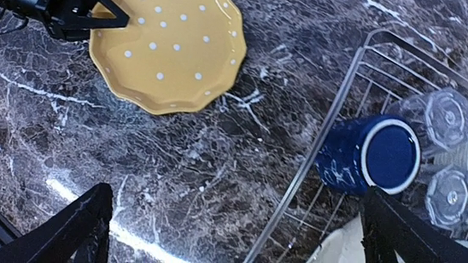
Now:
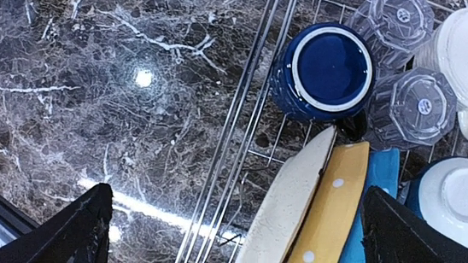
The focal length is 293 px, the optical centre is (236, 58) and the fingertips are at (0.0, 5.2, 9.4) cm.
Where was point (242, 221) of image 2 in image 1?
out of view
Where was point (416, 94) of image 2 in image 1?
[448, 186]
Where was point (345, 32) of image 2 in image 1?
[406, 126]
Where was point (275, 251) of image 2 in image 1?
out of view
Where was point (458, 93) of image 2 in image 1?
out of view
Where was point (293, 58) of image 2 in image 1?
[364, 142]
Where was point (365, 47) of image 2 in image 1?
[418, 142]
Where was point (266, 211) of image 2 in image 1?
out of view
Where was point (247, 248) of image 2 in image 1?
out of view
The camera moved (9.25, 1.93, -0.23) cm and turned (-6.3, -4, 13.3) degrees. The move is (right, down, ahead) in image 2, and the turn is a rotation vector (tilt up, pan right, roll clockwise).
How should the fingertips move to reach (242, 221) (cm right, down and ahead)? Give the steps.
Match in image 1: out of view, so can't triangulate
Depth by eye: about 30.9 cm
Right of the camera: about 0.7 cm
Down from the camera: about 19.2 cm
Offset = (right, down, depth) - fingertips = (0.7, 19.2, 30.9) - (0.0, 5.2, 9.4) = (0.7, 14.0, 21.5) cm
Is that point where the fingertips would close? no
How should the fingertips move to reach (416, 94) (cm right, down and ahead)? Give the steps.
Match in image 1: (448, 186)
Lens distortion: too large to triangulate
Depth by eye: about 21.2 cm
Right of the camera: about 15.1 cm
Down from the camera: about 3.0 cm
Offset = (right, down, depth) - fingertips = (15.1, 3.0, 21.2) - (0.0, 5.2, 9.4) = (15.1, -2.2, 11.8) cm
Is that point where the fingertips would close? no
